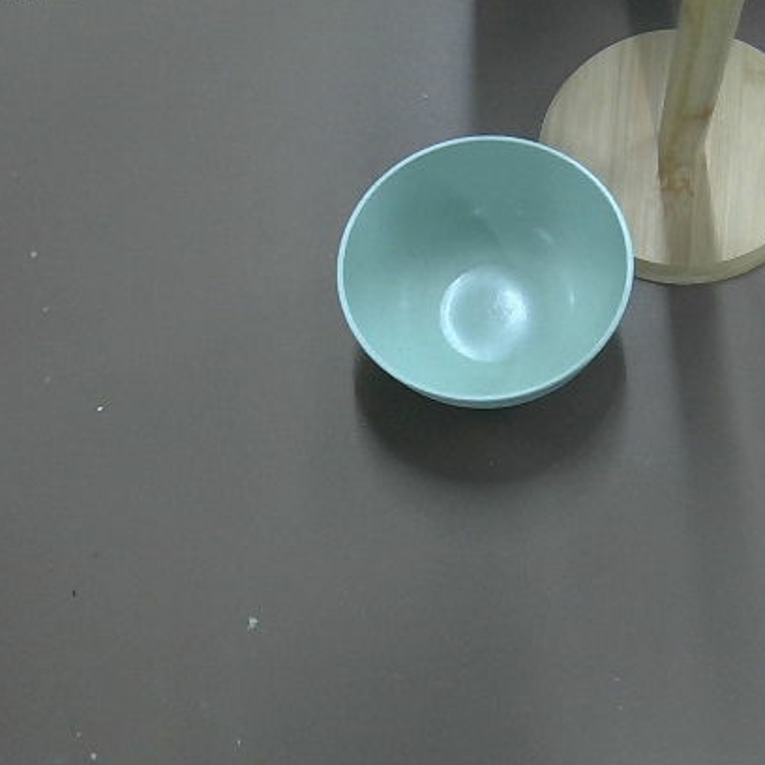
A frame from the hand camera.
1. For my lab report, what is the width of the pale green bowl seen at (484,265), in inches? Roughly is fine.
5
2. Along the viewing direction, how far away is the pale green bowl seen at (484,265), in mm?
439
